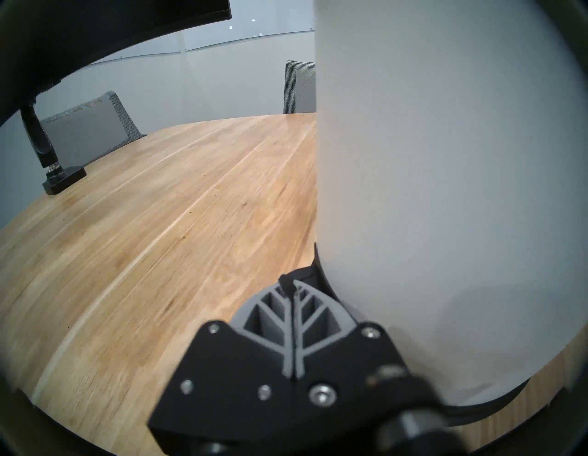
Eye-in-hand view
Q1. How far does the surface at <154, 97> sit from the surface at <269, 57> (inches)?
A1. roughly 51.5 in

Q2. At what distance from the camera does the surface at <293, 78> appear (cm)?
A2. Around 85.4 cm.

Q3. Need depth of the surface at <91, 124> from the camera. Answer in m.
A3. About 0.804 m.

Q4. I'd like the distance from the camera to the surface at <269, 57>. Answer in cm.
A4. Roughly 222.6 cm from the viewpoint.

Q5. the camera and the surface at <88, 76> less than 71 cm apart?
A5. No

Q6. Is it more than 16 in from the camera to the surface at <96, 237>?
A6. No

